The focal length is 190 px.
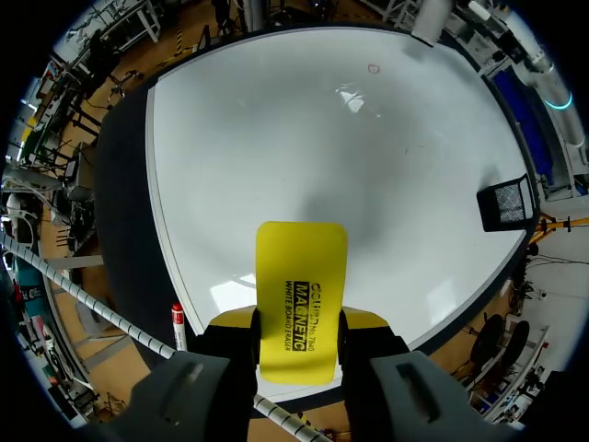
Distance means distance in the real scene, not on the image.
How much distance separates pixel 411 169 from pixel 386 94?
12.8cm

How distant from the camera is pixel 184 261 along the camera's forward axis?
0.663 feet

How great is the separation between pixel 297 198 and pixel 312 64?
0.726 feet

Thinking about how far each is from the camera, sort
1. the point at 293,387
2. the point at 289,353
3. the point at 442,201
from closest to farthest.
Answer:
1. the point at 289,353
2. the point at 293,387
3. the point at 442,201

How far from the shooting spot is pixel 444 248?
0.708ft

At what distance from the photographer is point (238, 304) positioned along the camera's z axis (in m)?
0.20

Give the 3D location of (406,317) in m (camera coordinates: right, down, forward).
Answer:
(0.143, 0.122, 0.209)

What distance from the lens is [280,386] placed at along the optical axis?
19.8cm

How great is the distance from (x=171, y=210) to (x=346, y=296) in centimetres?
23.6

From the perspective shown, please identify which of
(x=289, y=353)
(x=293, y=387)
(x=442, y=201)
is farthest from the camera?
(x=442, y=201)

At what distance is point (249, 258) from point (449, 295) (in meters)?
0.29

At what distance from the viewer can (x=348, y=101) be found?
22.2cm

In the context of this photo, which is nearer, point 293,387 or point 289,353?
point 289,353

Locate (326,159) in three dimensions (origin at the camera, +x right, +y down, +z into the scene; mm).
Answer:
(31, -76, 215)

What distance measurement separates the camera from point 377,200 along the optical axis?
0.21m

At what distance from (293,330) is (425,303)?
21.7 centimetres

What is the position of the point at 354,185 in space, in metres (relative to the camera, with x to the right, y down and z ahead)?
(0.064, -0.046, 0.215)

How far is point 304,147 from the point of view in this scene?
0.21 meters

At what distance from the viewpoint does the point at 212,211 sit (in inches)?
8.15

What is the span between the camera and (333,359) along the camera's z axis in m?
0.10

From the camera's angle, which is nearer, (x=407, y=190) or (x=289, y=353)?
(x=289, y=353)

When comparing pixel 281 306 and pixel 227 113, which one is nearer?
pixel 281 306

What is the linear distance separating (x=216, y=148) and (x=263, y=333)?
0.691 feet
